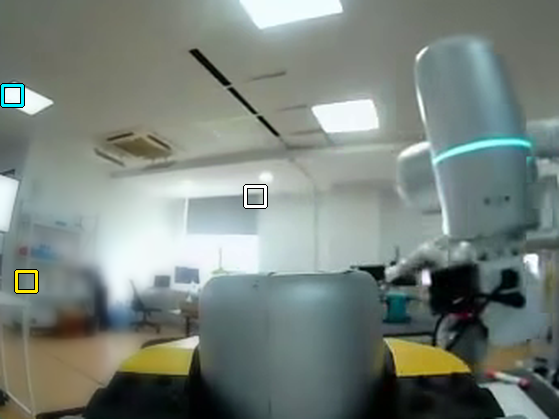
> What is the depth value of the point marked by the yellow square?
Its depth is about 3.29 m.
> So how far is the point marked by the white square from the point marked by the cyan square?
~3.81 m
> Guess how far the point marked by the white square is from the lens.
5.43 m, roughly.
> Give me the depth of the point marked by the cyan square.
I'd estimate 2.70 m.
